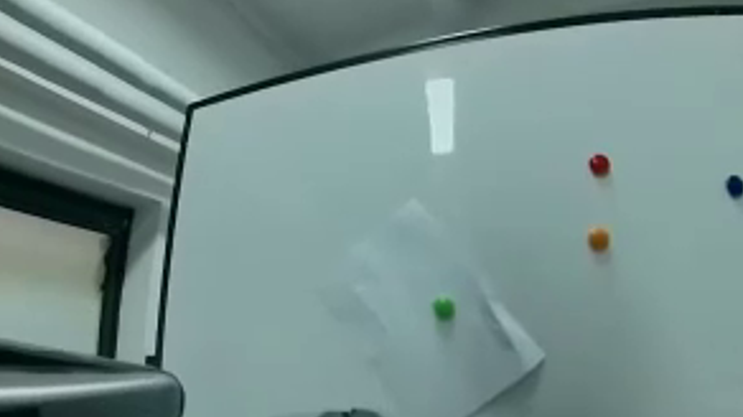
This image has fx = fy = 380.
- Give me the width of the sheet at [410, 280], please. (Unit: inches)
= 7.8
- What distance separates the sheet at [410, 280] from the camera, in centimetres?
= 55.6
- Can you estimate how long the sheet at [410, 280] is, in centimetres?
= 29.9
